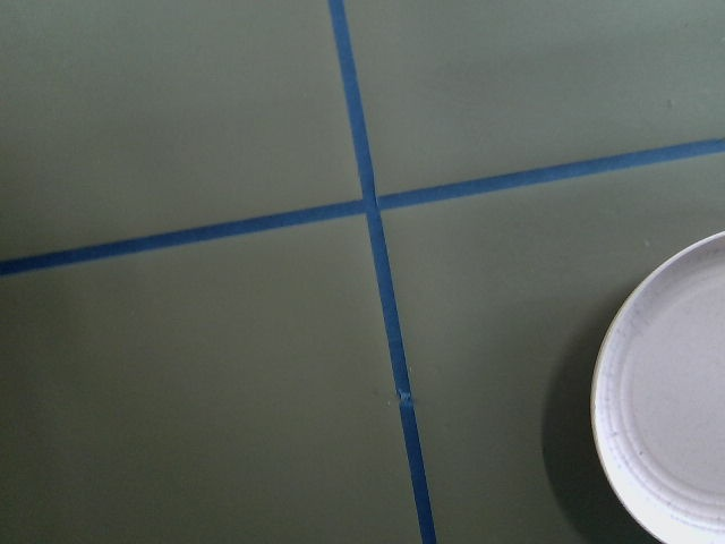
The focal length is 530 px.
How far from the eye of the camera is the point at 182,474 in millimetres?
365

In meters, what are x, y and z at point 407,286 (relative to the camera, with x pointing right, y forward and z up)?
(0.030, 0.356, -0.007)

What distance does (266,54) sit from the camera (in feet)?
1.13

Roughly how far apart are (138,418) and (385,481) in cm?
17.6

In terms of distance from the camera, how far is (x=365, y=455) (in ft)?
1.19

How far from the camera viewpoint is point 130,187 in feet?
1.15

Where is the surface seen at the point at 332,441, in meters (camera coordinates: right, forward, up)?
(-0.021, 0.363, -0.115)

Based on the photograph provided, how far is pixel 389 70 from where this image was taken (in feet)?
1.13

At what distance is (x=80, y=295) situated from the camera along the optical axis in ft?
1.17

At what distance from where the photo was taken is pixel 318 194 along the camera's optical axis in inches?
13.83

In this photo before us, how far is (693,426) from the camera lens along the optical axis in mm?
358

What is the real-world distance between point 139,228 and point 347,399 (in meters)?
0.18

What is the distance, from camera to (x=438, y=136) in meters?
0.35

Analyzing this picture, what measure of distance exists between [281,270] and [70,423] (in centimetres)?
18.1

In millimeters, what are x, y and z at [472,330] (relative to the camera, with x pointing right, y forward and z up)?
(75, 358, -38)

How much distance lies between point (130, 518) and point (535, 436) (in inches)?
11.31

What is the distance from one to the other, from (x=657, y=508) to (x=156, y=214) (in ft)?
1.27

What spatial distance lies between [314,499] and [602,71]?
34.7 centimetres
